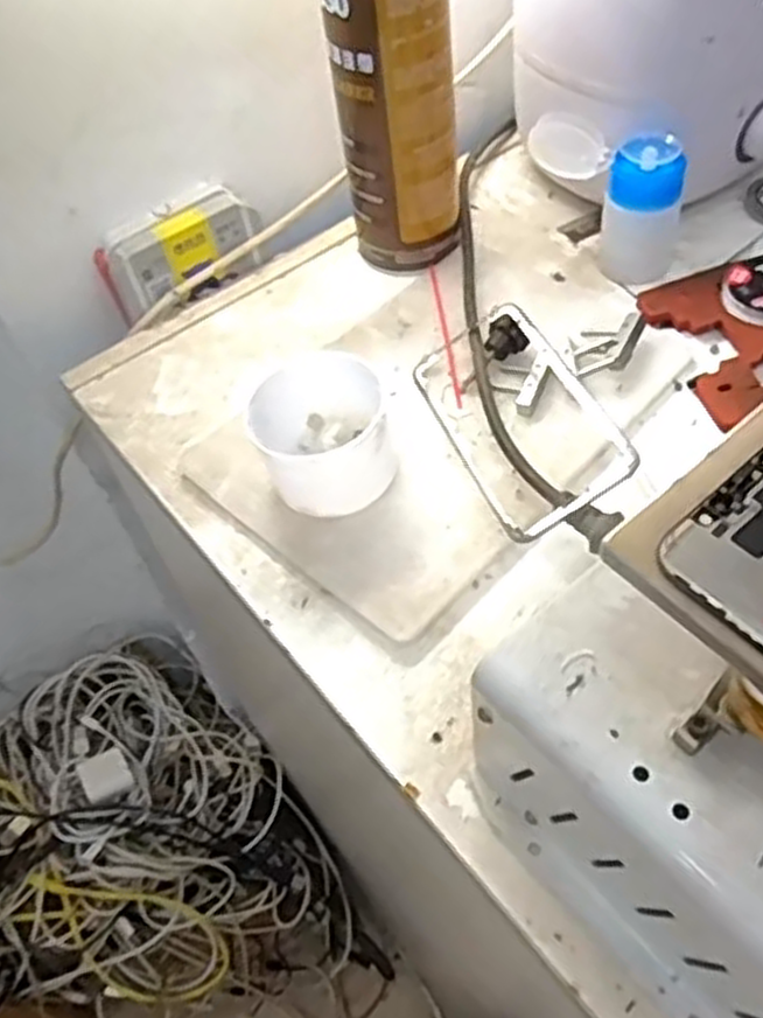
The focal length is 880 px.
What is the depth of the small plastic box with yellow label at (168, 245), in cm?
53.9
